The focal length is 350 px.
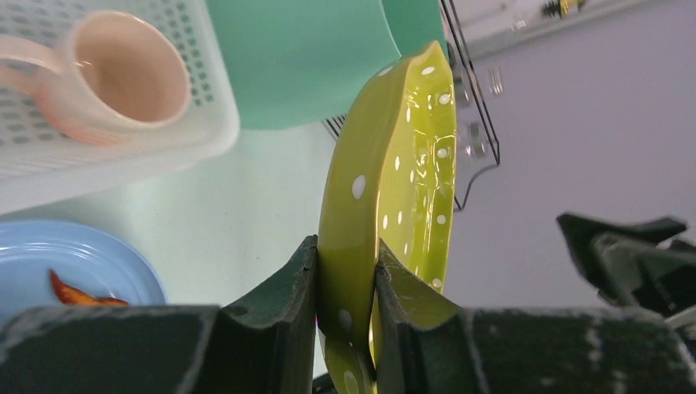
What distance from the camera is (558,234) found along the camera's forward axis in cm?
80.0

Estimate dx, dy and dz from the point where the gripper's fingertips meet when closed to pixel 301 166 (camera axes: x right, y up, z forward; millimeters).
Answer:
(-79, 70, 430)

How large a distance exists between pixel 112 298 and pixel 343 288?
28.6cm

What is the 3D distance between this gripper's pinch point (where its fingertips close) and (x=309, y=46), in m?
0.23

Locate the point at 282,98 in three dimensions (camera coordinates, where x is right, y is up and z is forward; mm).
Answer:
(-73, 106, 377)

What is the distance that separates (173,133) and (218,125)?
0.127ft

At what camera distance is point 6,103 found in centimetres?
27.0

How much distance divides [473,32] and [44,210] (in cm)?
63.5

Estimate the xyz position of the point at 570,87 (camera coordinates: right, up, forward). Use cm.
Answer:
(51.7, 25.9, 82.2)

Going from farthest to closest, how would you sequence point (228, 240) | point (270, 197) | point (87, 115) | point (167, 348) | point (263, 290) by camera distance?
point (270, 197) → point (228, 240) → point (87, 115) → point (263, 290) → point (167, 348)

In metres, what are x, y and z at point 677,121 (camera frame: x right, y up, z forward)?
(0.670, 0.155, 0.717)

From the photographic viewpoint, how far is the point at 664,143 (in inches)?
28.48

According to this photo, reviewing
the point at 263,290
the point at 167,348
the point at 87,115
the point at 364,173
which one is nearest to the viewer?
the point at 167,348

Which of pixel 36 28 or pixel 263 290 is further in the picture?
pixel 36 28

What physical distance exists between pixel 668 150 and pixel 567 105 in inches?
8.42

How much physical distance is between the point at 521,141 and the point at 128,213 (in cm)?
83.8

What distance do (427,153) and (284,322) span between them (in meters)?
0.20

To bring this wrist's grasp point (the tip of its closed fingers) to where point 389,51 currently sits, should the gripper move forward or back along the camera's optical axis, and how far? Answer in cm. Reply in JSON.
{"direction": "forward", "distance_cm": 14.4}

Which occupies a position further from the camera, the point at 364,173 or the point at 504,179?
the point at 504,179

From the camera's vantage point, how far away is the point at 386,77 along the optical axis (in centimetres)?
12.8

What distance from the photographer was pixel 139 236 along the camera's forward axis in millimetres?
341

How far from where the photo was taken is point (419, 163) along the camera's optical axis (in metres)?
0.24

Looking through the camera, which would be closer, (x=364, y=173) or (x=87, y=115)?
(x=364, y=173)

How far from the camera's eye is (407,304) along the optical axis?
77 millimetres

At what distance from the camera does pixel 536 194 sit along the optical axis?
0.83 metres

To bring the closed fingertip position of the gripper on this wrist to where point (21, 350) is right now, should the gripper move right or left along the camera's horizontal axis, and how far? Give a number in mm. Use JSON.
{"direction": "left", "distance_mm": 28}

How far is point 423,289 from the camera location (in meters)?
0.09
